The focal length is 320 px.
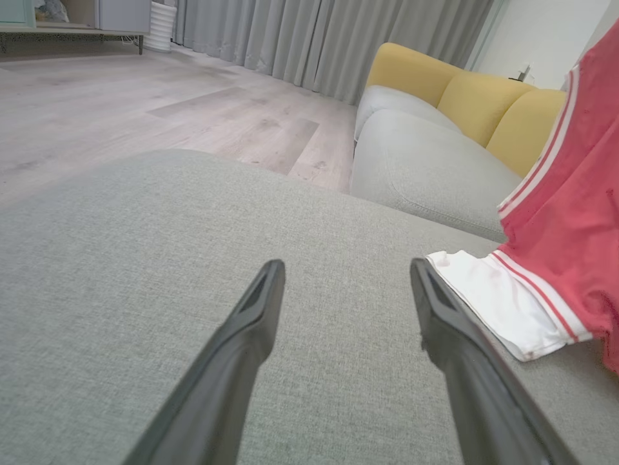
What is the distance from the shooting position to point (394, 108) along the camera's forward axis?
1558 mm

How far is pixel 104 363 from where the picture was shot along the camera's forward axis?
167mm

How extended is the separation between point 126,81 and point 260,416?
85.45 inches

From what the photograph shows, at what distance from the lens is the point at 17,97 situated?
1.329 metres

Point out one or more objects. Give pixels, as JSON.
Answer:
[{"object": "yellow-backed sofa", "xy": [449, 84]}]

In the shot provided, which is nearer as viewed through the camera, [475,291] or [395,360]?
[395,360]

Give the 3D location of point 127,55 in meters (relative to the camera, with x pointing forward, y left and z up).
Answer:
(2.405, 1.289, 1.260)

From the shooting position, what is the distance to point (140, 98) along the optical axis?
5.527 ft

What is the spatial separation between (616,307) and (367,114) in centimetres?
170.0

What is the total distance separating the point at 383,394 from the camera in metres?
0.178

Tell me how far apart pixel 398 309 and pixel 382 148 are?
74.1 centimetres

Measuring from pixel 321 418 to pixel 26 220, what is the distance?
264 mm

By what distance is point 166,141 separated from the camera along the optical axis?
1339 millimetres

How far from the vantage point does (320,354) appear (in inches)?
7.57

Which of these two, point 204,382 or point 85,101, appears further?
point 85,101

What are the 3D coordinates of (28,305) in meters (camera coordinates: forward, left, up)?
(0.189, 0.159, -0.041)

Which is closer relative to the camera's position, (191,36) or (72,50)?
(72,50)

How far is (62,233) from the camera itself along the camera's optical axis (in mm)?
247
